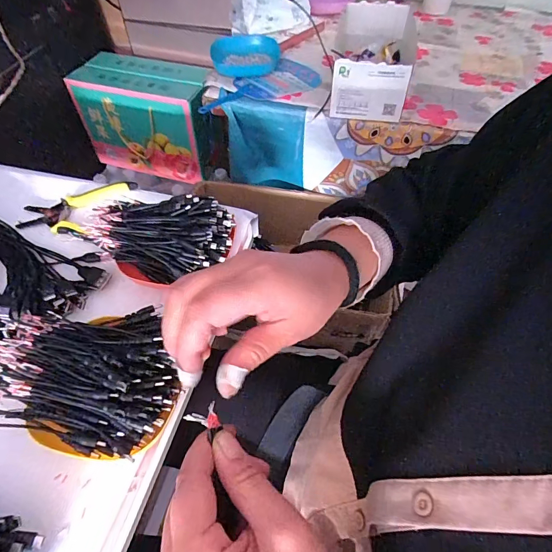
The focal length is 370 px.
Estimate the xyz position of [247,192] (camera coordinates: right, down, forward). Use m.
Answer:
(-0.063, -0.188, 0.832)

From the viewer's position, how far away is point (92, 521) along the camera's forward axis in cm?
32.1

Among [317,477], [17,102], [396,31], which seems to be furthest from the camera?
[17,102]

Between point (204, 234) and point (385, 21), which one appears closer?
point (204, 234)

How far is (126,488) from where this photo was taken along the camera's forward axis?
0.34 meters

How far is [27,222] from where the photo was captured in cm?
52.8

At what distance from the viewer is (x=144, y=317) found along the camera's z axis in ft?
1.28

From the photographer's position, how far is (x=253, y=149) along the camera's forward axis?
76.7cm

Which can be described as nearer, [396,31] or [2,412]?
[2,412]

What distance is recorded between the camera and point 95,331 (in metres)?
0.36

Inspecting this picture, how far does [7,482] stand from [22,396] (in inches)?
2.98

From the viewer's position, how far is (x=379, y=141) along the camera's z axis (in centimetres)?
67.1

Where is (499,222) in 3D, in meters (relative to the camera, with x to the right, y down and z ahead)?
(0.161, -0.039, 0.270)

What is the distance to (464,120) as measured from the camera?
63.9cm

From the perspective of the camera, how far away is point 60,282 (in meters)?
0.44

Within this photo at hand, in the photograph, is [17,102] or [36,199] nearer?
[36,199]

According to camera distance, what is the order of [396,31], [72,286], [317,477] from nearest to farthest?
[317,477]
[72,286]
[396,31]

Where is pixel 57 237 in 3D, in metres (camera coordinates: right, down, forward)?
(-0.300, -0.053, 0.507)

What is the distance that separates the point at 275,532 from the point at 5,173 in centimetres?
66.8

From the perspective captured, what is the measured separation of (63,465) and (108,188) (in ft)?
1.22

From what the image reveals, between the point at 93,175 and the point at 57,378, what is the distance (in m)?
0.86

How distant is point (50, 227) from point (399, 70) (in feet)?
1.85

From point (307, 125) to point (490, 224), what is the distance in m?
0.47
